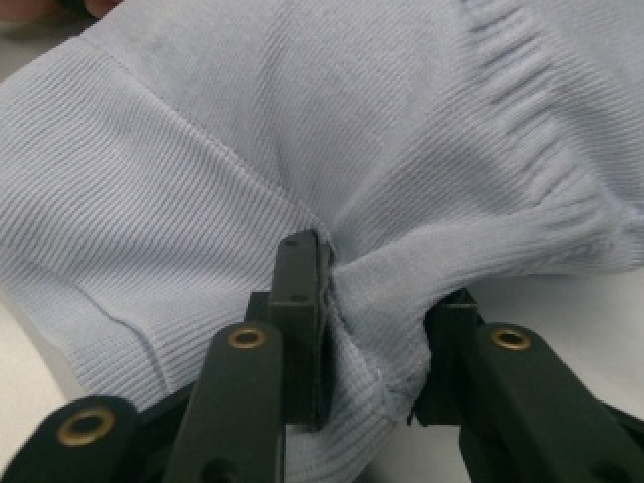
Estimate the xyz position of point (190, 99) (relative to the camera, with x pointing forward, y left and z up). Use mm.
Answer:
(103, 31, 34)

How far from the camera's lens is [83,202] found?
100 mm

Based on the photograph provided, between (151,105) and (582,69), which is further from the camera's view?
(151,105)

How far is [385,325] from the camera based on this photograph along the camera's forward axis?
0.078 meters

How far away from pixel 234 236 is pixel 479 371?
0.062 meters

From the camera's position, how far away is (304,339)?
0.241ft

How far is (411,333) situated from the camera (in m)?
0.075

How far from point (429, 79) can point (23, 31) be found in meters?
0.204

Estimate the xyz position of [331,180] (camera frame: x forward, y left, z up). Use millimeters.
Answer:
(92, -2, 13)

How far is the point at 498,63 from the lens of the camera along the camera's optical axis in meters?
0.080

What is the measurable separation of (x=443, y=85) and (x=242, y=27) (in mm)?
46

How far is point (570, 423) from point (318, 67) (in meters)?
0.074

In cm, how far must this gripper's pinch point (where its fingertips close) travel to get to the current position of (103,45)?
8.7

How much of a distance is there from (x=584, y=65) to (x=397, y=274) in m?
0.051

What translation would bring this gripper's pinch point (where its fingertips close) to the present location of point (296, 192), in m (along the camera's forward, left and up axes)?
(-0.015, 0.013, 0.017)

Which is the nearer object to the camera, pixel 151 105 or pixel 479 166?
pixel 479 166

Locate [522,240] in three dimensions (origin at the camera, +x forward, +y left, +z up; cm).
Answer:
(7.7, -3.5, 0.0)

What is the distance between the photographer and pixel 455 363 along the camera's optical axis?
74 mm

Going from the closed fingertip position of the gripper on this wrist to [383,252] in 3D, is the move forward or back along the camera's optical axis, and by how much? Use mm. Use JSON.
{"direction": "back", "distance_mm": 30}

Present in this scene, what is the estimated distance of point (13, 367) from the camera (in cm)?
11.2

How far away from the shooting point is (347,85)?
0.087 meters

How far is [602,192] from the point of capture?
0.081 m

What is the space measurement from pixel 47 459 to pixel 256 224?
6.2cm

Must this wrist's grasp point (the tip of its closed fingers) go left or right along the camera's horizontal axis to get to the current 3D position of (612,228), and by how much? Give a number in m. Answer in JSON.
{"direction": "right", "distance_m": 0.047}

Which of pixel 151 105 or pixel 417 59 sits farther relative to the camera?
pixel 151 105
